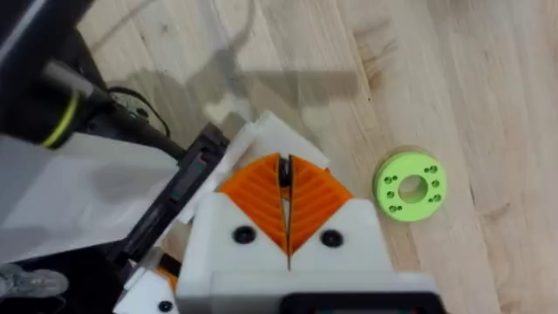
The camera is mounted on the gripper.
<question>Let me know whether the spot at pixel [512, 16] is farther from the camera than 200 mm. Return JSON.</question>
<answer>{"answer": true}</answer>
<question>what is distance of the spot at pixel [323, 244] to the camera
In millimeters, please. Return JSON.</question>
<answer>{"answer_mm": 126}</answer>
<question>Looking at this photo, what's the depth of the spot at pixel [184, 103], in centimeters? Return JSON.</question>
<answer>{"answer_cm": 37.5}</answer>
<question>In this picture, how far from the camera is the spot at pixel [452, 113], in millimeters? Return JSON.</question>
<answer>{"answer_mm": 398}</answer>
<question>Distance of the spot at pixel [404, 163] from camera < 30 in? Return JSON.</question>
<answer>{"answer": true}</answer>
